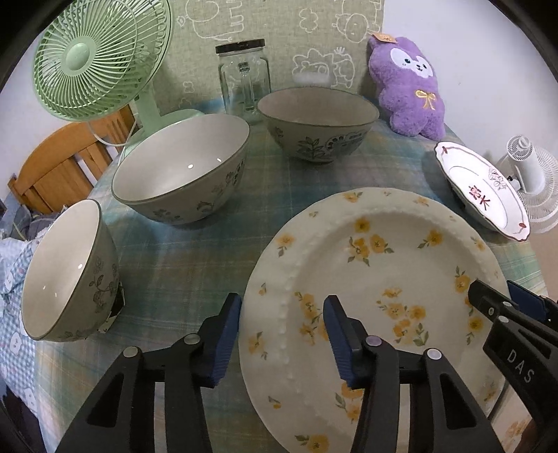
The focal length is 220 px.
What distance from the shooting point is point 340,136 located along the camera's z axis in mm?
161

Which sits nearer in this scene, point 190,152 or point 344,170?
point 190,152

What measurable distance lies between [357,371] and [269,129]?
20.2cm

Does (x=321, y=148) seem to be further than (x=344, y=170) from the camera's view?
No

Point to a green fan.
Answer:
[98, 59]

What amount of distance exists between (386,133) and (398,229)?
21.7cm

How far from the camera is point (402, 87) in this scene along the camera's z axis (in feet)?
0.757

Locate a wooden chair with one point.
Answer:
(63, 166)

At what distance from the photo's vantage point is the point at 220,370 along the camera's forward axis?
70mm

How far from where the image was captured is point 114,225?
0.657 ft

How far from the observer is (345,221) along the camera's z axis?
14.6cm

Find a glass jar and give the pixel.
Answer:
(243,77)

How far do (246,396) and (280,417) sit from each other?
4.1 cm

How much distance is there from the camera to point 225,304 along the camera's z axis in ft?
0.348

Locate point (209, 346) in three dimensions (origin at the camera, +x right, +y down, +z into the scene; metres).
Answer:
(-0.028, 0.041, 0.074)

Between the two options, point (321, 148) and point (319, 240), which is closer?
point (319, 240)

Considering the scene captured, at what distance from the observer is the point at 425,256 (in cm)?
14.3

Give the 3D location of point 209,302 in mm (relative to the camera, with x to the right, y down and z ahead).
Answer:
(-54, 44, 148)

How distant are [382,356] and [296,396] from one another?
50 mm

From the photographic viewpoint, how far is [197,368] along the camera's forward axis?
63mm
